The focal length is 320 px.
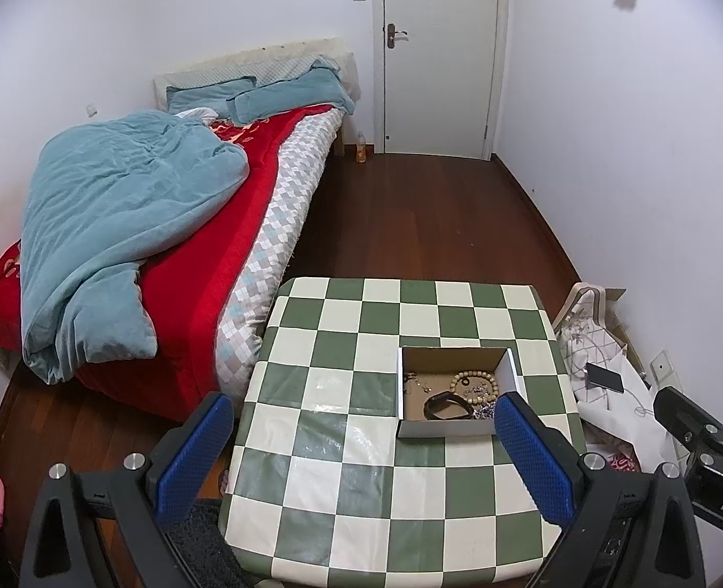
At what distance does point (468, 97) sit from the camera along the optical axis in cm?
190.7

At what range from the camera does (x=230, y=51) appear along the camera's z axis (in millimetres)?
1667

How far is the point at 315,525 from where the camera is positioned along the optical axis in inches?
13.55

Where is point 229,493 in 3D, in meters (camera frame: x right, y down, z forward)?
(-0.193, 0.289, 0.369)

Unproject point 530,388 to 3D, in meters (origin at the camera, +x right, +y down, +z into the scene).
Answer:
(0.295, 0.164, 0.481)

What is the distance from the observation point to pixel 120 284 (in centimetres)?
49.6

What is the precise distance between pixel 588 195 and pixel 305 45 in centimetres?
194.2

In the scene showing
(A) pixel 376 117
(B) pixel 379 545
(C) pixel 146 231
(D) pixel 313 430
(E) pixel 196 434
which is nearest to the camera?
(E) pixel 196 434

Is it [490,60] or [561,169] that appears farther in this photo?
[490,60]

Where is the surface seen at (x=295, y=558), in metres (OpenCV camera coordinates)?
(-0.088, 0.350, 0.307)

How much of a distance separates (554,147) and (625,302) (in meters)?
0.922

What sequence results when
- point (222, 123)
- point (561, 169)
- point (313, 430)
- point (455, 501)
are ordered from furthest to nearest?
point (222, 123)
point (561, 169)
point (313, 430)
point (455, 501)

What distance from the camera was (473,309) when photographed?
0.611m

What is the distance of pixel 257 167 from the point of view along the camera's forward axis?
1.003m

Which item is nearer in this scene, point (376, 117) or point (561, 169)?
point (561, 169)

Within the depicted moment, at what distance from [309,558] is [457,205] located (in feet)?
5.876

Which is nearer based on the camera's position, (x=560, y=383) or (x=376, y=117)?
(x=560, y=383)

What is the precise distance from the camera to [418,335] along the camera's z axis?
1.873 ft

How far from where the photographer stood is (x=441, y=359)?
0.488 meters

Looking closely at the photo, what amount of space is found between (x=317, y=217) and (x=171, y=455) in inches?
65.60

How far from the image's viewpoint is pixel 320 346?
0.559 m

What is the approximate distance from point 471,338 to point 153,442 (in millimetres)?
1001

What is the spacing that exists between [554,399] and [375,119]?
7.281 ft
